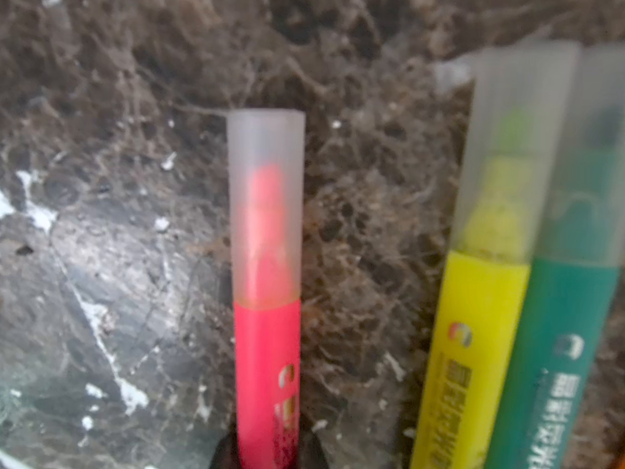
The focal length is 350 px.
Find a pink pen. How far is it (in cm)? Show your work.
Pixel: (274, 450)
Endpoints: (236, 339), (299, 339)
Size in the image = 299 - 236 = 63 px
Physical size ~ 1.4 cm
Depth = focal length * physical size / size in the image = 350 * 1.4 / 63 = 7.8 cm
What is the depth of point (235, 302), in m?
0.075
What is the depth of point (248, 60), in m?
0.071
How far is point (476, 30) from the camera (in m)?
0.068
